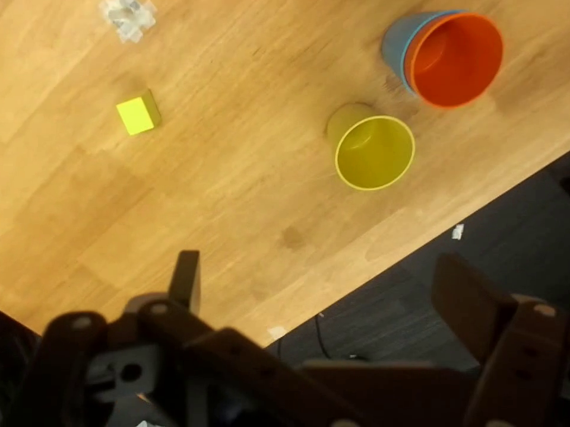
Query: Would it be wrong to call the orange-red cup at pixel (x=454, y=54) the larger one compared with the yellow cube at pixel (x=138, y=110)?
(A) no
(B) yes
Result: (A)
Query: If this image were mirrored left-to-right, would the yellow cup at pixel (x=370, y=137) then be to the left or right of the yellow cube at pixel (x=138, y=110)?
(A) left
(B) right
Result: (A)
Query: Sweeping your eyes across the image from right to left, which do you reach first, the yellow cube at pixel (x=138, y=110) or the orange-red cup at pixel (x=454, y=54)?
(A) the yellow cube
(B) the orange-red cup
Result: (B)
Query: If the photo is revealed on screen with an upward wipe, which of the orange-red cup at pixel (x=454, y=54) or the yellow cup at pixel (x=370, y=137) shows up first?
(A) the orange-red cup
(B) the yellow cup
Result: (B)
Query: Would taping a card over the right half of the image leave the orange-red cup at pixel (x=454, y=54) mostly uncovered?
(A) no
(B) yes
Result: (A)
